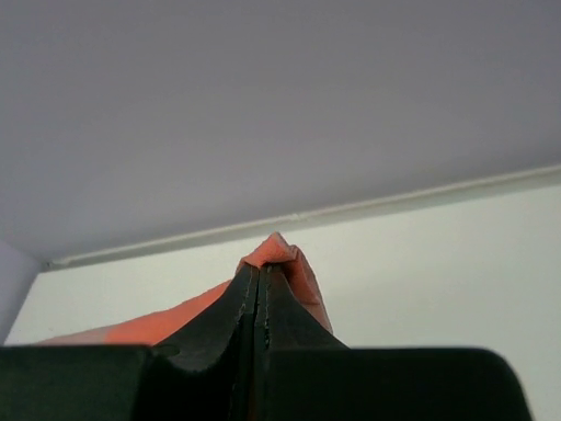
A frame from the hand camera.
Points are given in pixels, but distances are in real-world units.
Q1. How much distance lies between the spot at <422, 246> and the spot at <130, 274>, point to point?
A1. My estimate is 20.5 in.

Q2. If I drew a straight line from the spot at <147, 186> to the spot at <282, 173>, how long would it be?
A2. I get 8.3 in.

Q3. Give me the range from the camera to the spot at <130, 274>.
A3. Somewhere near 31.3 in.

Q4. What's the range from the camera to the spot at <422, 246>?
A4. It's about 21.8 in away.

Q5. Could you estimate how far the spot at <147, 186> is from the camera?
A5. I'd estimate 25.6 in.

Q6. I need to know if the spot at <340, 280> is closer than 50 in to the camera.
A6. yes

